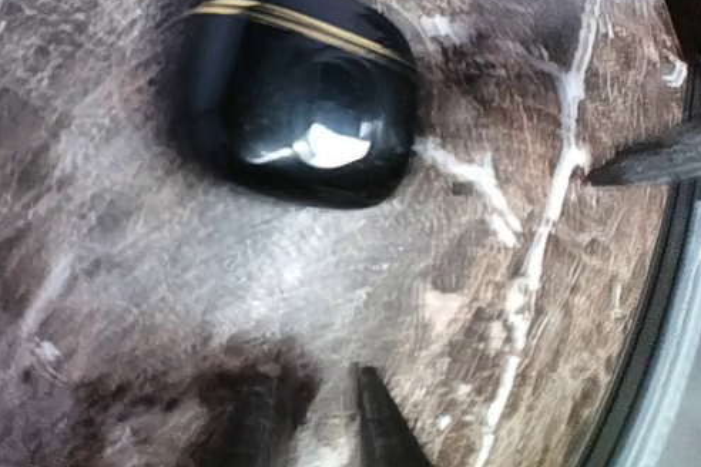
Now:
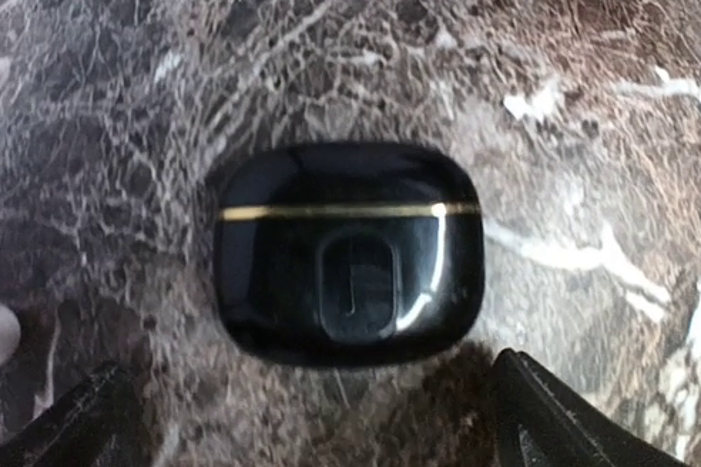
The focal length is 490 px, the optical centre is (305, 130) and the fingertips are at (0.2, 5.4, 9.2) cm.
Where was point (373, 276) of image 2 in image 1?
[350, 106]
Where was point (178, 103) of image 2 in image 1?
out of view
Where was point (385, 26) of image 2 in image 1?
out of view
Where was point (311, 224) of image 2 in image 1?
[307, 38]
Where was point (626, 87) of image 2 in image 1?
[519, 50]
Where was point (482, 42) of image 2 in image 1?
out of view
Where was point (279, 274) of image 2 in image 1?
[278, 71]
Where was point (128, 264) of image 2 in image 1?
[57, 44]
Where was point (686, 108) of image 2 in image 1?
[555, 87]
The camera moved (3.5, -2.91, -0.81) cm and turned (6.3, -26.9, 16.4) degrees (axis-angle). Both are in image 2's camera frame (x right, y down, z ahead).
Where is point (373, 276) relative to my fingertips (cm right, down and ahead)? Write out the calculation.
Match in image 1: (350, 106)
Lens distortion: small
With the camera's turn undone = (350, 106) rotated by (-6.3, 26.9, -16.4) degrees = (607, 110)
Parallax in x = 607 - 373 = 234 px
Pixels from centre = 607 - 305 = 302 px
Depth = (focal length × move right - pixels from centre × move ahead) / parallax = (490 × 3.5 - 302 × (-0.81)) / 234 = (1715 - (-244.62)) / 234 = 1959.62 / 234 = 8.4 cm
Right of the camera = (x - centre x) × depth / focal length = (373 - 305) × 8.4 / 490 = 1.2 cm
Down from the camera = (y - centre y) × depth / focal length = (276 - 130) × 8.4 / 490 = 2.5 cm
From the fingertips = (right, down, depth) - fingertips = (1.2, 2.5, 8.4) - (0.2, 5.4, 9.2) = (1.0, -2.9, -0.8) cm
Would the fingertips close on that exact spot? no
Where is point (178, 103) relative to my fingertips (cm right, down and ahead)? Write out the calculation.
Match in image 1: out of view, so can't triangulate
Estimated depth ≈ 11.6 cm
Right of the camera = (x - centre x) × depth / focal length = (178 - 305) × 11.6 / 490 = -3.0 cm
Down from the camera = (y - centre y) × depth / focal length = (103 - 130) × 11.6 / 490 = -0.6 cm
From the fingertips = (right, down, depth) - fingertips = (-3.0, -0.6, 11.6) - (0.2, 5.4, 9.2) = (-3.2, -6.0, 2.4) cm
Would the fingertips close on that exact spot? no
